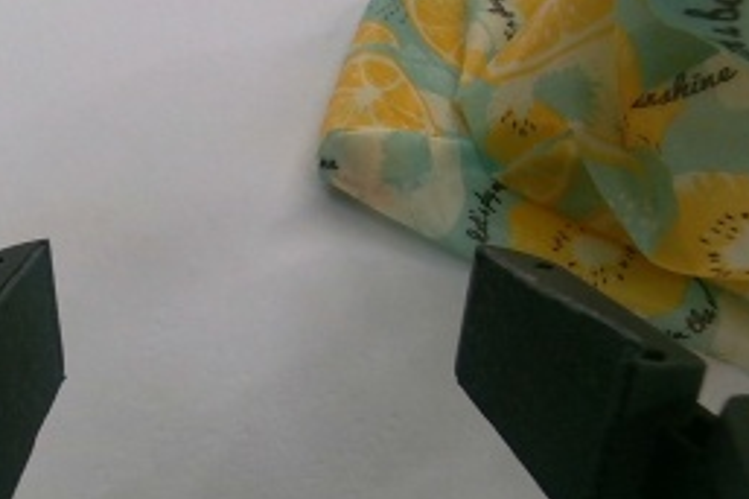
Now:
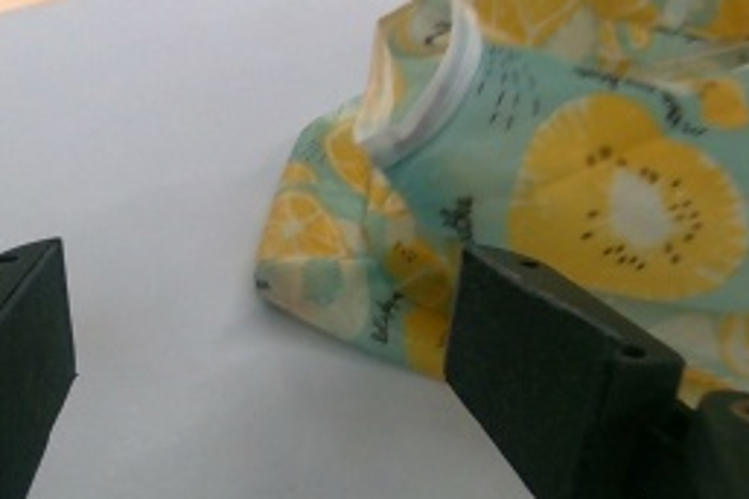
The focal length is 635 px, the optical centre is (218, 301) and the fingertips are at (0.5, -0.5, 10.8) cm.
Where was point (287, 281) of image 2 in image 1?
[361, 159]
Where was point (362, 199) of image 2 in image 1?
[453, 70]
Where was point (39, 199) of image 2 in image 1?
[55, 63]
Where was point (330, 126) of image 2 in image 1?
out of view
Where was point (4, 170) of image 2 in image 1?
[14, 30]
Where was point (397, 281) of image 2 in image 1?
[497, 168]
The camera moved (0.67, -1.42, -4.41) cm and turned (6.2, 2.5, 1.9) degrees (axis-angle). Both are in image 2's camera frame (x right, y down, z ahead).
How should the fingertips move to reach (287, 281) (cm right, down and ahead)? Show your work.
Same point in image 1: (361, 159)
Lens distortion: small
Corrected for the turn = (361, 159) rotated by (-6.2, -2.5, -1.9) degrees = (326, 227)
Parallax in y = 227 - 281 = -54 px
Pixels from centre = 227 - 301 = -74 px
Depth = (focal length * move down - pixels from centre * move ahead) / parallax = (635 * (-1.42) - (-74) * (-4.41)) / (-54) = (-901.7 - 326.34) / (-54) = -1228.04 / (-54) = 22.7 cm
Right of the camera = (x - centre x) * depth / focal length = (287 - 218) * 22.7 / 635 = 2.5 cm
Down from the camera = (y - centre y) * depth / focal length = (281 - 301) * 22.7 / 635 = -0.7 cm
Offset = (right, down, depth) - fingertips = (2.5, -0.7, 22.7) - (0.5, -0.5, 10.8) = (2.0, -0.2, 11.9) cm
Between the fingers? no
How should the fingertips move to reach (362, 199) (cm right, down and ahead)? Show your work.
Same point in image 1: (453, 70)
Lens distortion: small
Corrected for the turn = (453, 70) rotated by (-6.2, -2.5, -1.9) degrees = (409, 141)
Parallax in y = 141 - 199 = -58 px
Pixels from centre = 141 - 301 = -160 px
Depth = (focal length * move down - pixels from centre * move ahead) / parallax = (635 * (-1.42) - (-160) * (-4.41)) / (-58) = (-901.7 - 705.6) / (-58) = -1607.3 / (-58) = 27.7 cm
Right of the camera = (x - centre x) * depth / focal length = (362 - 218) * 27.7 / 635 = 6.3 cm
Down from the camera = (y - centre y) * depth / focal length = (199 - 301) * 27.7 / 635 = -4.4 cm
Offset = (right, down, depth) - fingertips = (6.3, -4.4, 27.7) - (0.5, -0.5, 10.8) = (5.8, -3.9, 16.9) cm
Between the fingers? no
